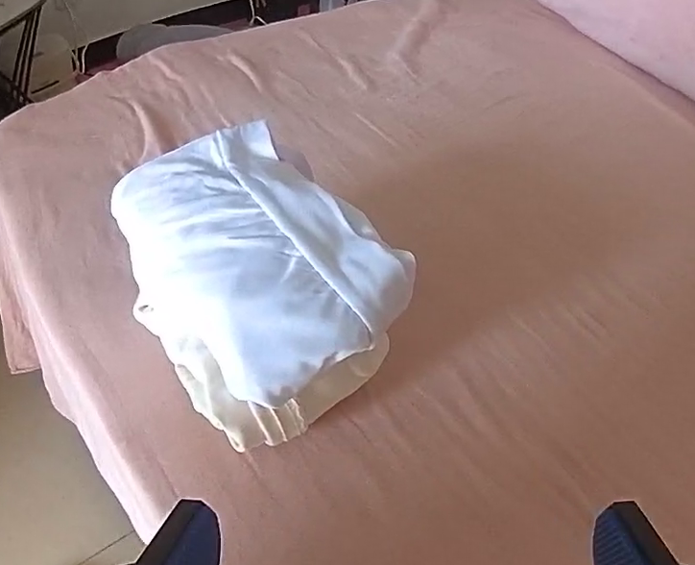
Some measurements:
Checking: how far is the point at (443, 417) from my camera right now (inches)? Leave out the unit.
16.0

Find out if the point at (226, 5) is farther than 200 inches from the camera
no

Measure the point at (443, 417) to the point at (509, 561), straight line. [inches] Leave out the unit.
4.5

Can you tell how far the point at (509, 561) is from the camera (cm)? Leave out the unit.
33.3

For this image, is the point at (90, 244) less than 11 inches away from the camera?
no

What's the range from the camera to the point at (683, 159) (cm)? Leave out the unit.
68.5

